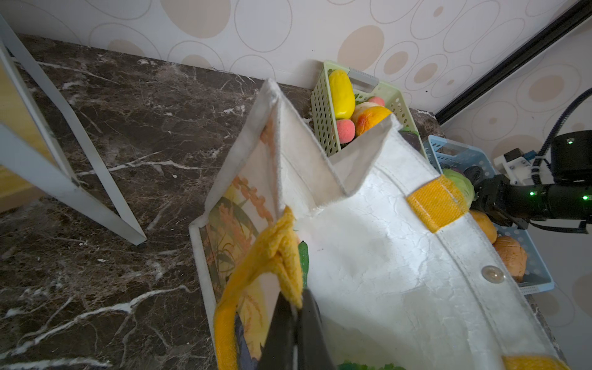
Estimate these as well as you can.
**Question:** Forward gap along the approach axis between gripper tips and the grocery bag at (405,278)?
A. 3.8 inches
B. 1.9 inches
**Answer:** A.

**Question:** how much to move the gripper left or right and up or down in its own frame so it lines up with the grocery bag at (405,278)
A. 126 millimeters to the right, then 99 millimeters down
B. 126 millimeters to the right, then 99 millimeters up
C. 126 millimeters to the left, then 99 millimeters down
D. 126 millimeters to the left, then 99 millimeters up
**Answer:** A.

